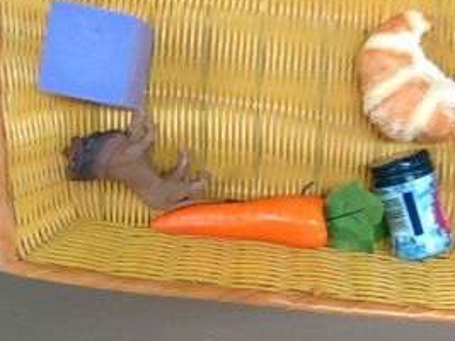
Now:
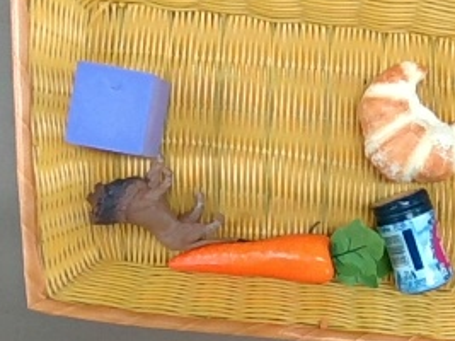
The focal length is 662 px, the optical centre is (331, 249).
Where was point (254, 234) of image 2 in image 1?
[243, 194]
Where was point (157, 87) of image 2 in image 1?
[140, 32]
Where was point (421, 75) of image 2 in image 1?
[426, 26]
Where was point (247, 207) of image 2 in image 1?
[236, 165]
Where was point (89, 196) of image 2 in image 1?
[65, 150]
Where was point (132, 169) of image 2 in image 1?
[111, 121]
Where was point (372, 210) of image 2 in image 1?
[369, 171]
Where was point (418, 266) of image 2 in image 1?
[418, 232]
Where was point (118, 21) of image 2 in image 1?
out of view
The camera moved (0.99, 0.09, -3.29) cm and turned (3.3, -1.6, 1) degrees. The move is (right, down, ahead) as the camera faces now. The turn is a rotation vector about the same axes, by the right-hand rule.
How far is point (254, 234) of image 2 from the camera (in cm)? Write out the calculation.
Same point in image 1: (243, 194)
Lens distortion: small
Corrected for the turn = (243, 194) rotated by (-3.3, 1.6, -1) degrees = (261, 234)
Parallax in x = 261 - 254 = 7 px, too small to triangulate
Depth by eye ≈ 56.7 cm
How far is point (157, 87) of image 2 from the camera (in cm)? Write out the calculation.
Same point in image 1: (140, 32)
Lens distortion: small
Corrected for the turn = (140, 32) rotated by (-3.3, 1.6, -1) degrees = (160, 78)
Parallax in y = 78 - 87 = -9 px, too small to triangulate
Depth by eye ≈ 50.1 cm
